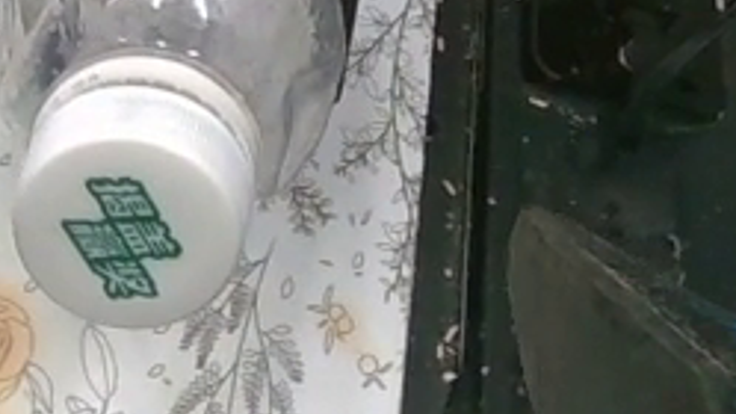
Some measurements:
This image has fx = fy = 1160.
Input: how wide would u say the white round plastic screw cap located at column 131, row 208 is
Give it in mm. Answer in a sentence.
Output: A grasp on the white round plastic screw cap located at column 131, row 208 requires a jaw opening of about 29 mm.
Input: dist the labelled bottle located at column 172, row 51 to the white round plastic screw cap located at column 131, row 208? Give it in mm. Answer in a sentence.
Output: A straight line from the labelled bottle located at column 172, row 51 to the white round plastic screw cap located at column 131, row 208 would be 27 mm long.
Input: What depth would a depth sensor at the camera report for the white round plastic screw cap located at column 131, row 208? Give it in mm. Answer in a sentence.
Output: The distance from the camera to the white round plastic screw cap located at column 131, row 208 is 138 mm.
